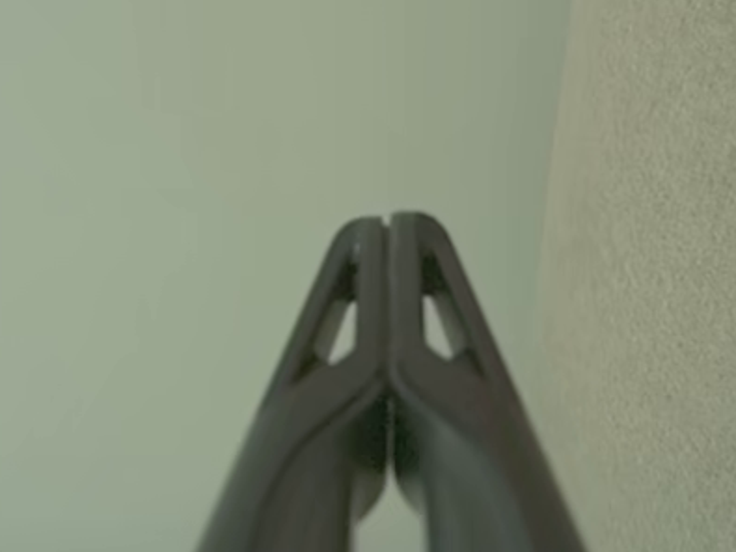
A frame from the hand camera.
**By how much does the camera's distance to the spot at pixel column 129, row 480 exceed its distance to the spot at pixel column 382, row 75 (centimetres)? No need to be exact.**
31

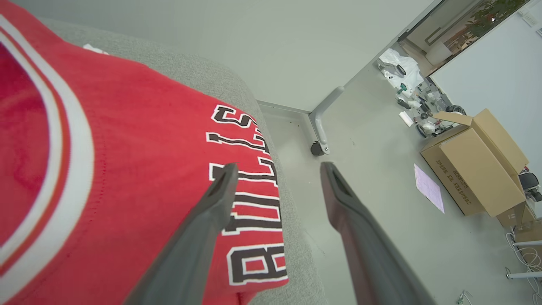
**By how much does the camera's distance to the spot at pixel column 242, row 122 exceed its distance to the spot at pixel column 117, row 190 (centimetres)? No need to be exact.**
8

